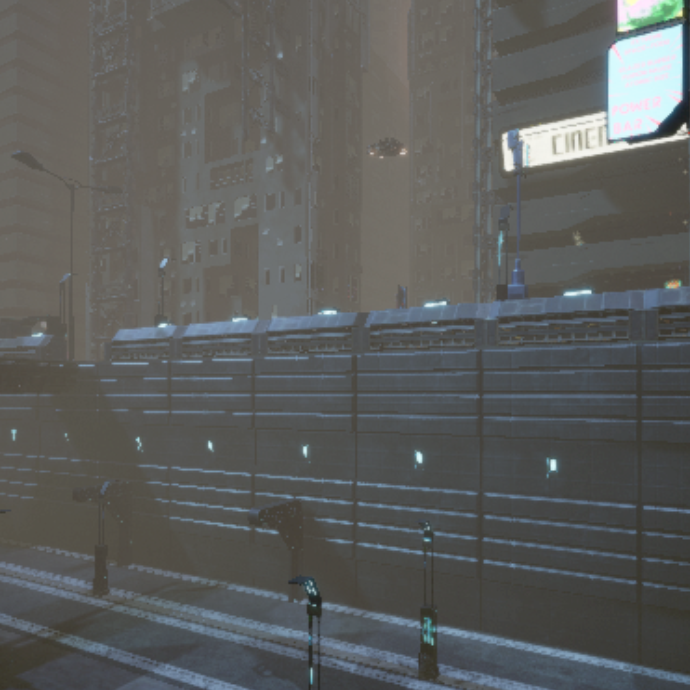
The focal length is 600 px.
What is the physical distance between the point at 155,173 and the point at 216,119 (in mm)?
7450

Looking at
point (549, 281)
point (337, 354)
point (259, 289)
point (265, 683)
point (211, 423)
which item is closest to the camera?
point (265, 683)

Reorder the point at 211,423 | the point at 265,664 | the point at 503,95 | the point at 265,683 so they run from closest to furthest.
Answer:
1. the point at 265,683
2. the point at 265,664
3. the point at 211,423
4. the point at 503,95

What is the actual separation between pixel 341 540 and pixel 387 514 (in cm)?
290

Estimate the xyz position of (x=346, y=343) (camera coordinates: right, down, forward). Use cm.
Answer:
(9, 4, 2878)

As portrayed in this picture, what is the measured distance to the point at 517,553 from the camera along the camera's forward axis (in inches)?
928

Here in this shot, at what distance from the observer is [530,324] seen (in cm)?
2462

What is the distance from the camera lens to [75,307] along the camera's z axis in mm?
71330

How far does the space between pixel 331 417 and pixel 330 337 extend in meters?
4.03

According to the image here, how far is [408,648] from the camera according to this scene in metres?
22.6

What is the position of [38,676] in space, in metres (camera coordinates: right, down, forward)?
(-10.92, 11.83, 20.22)

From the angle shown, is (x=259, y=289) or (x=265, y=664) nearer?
(x=265, y=664)

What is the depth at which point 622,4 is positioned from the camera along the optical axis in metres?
12.1

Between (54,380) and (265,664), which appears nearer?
(265,664)

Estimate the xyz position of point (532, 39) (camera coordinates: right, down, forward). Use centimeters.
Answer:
(1143, -1833, 3797)

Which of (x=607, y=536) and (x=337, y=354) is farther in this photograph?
(x=337, y=354)

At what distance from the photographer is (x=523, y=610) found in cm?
2346

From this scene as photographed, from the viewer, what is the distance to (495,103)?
42115 millimetres

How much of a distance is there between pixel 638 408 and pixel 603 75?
2304 centimetres

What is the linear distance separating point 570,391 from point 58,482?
31.9 meters

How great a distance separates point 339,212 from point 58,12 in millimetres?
46549

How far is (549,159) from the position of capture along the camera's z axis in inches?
1406

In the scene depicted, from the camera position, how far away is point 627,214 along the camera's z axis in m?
34.1
